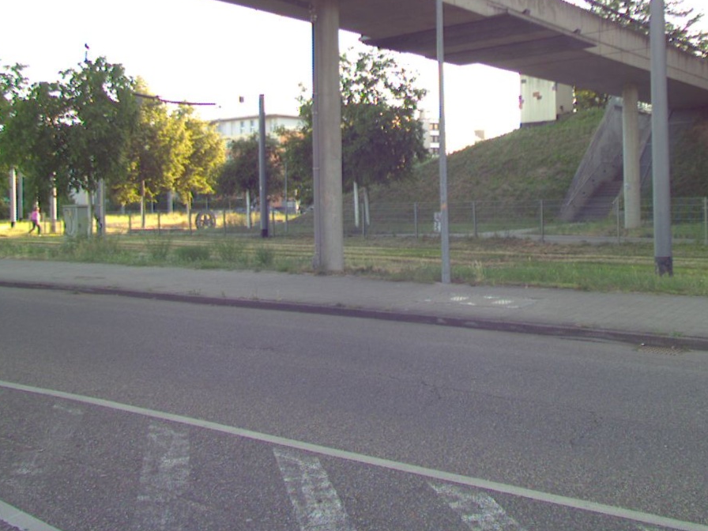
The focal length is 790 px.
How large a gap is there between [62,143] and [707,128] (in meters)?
29.8

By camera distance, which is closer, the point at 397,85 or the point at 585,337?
the point at 585,337

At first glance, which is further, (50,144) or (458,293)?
(50,144)

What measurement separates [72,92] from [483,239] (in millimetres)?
14380

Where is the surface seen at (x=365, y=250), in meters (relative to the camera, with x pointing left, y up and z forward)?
(-0.40, 0.52, 27.47)

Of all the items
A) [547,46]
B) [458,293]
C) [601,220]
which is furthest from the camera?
[601,220]

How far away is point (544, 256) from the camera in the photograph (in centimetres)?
2355

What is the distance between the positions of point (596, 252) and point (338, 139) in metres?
10.5

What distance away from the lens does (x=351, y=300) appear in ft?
41.5

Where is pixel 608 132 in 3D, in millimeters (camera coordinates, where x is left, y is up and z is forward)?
(-13696, 6999, 42215)

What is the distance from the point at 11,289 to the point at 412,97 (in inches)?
878

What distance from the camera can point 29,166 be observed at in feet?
75.5

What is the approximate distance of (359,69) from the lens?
1348 inches

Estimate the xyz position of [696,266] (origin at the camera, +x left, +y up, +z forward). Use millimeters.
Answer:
(-8193, -2, 19002)

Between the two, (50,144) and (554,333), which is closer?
(554,333)

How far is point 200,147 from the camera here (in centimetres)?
5780

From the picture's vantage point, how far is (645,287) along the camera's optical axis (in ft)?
42.3

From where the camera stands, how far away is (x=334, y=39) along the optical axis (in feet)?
55.9

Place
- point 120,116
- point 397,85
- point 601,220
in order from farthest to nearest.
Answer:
point 601,220 → point 397,85 → point 120,116

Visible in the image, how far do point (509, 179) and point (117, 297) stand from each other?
30508mm

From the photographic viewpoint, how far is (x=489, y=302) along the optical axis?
12085 millimetres

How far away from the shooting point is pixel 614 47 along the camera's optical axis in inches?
1001

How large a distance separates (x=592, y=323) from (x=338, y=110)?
8.92 m
